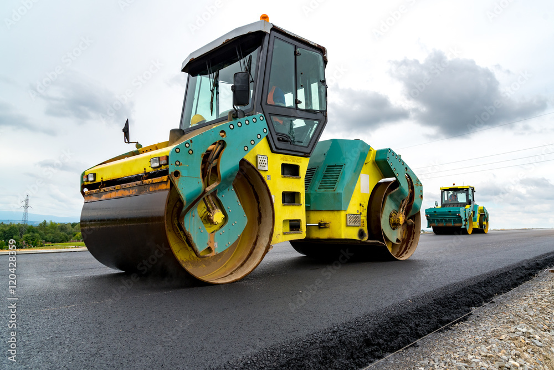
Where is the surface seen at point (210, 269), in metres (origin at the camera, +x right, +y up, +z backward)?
(-0.65, -0.82, -3.67)

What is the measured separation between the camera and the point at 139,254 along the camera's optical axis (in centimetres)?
325

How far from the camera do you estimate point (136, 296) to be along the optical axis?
3105mm

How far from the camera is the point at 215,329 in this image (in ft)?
7.69

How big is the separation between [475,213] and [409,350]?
1830 centimetres

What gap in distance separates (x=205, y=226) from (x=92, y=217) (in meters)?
1.10

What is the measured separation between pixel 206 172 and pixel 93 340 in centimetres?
163

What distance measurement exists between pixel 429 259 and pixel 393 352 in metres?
4.14

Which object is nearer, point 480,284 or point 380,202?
point 480,284

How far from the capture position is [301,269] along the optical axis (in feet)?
16.4

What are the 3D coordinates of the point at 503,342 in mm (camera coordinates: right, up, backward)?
(1555, -1078, -2602)

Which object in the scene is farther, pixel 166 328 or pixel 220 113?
pixel 220 113

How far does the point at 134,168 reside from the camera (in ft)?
11.0

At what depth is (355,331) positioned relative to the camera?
2.49 m

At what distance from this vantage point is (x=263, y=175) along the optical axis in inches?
155

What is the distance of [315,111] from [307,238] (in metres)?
1.69

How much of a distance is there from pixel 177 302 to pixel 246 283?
1.00 m

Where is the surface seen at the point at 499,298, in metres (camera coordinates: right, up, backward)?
(2.26, -1.15, -3.86)

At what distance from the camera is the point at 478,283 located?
4.14 m

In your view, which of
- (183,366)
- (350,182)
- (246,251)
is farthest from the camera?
(350,182)

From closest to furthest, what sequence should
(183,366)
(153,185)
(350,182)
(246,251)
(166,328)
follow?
(183,366), (166,328), (153,185), (246,251), (350,182)

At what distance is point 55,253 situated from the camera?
7223 millimetres

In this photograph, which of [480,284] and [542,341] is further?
[480,284]
